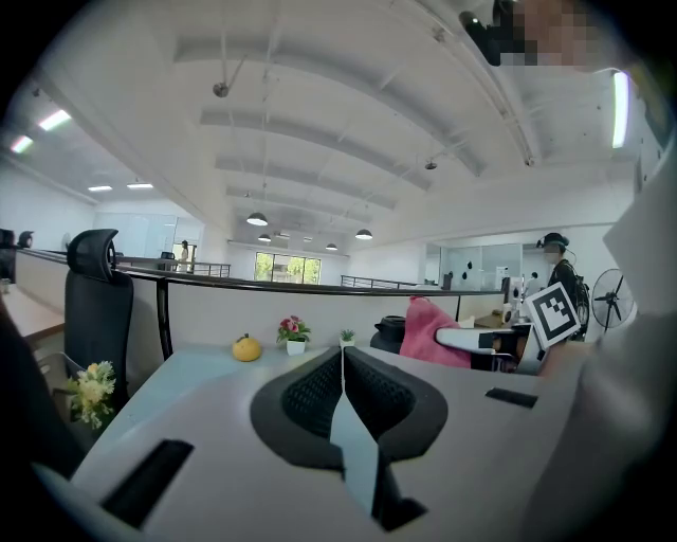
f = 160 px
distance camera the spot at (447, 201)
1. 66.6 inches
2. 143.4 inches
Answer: 2.
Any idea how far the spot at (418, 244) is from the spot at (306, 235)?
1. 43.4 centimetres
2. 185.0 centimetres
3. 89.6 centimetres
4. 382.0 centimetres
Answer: 4.
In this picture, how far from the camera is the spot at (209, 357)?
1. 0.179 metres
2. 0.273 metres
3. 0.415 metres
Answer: 3.
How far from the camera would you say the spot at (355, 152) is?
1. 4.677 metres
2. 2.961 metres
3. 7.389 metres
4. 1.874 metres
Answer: 2.
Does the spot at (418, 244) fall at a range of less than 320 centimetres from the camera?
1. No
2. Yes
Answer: 1.
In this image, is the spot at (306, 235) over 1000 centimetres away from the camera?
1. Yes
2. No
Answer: 2.
